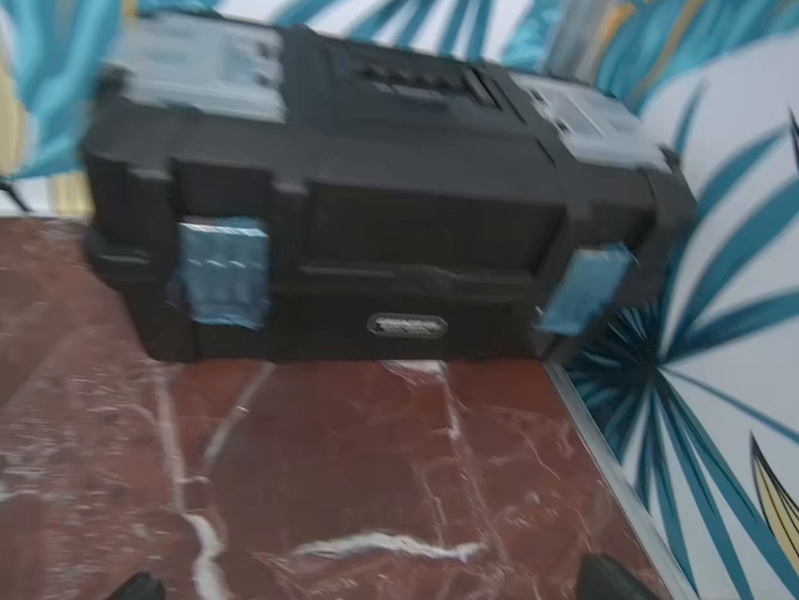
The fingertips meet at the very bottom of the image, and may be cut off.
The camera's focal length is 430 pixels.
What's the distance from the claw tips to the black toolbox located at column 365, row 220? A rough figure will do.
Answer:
Distance is 20 cm.
